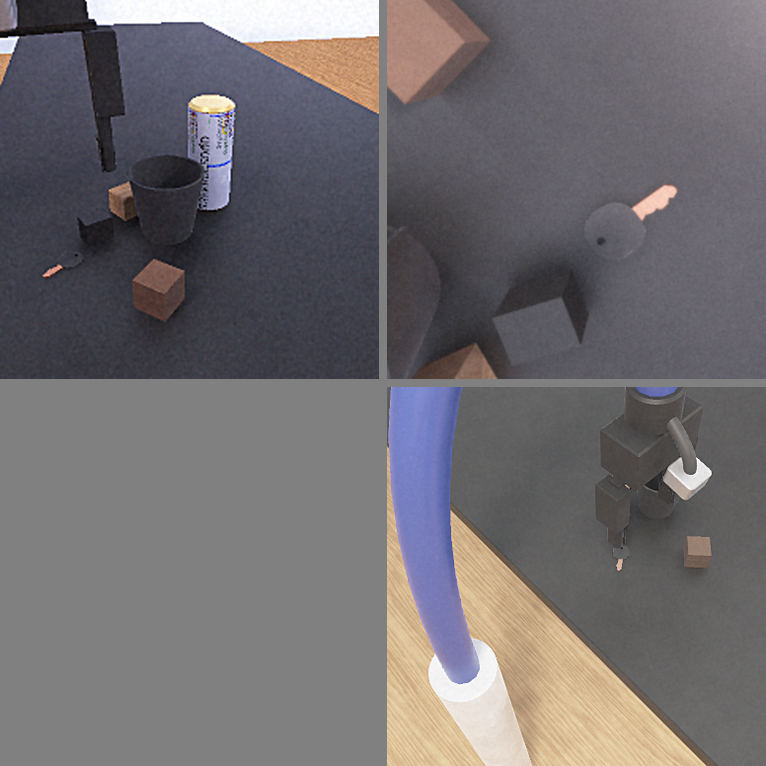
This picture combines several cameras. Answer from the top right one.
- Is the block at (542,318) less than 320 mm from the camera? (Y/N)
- Y
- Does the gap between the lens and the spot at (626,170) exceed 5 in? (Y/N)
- Y
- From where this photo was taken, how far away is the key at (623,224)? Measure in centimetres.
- around 25.4 cm
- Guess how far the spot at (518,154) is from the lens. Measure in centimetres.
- around 25.6 cm
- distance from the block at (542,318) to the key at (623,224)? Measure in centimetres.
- around 5.2 cm
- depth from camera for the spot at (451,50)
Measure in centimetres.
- around 21.4 cm
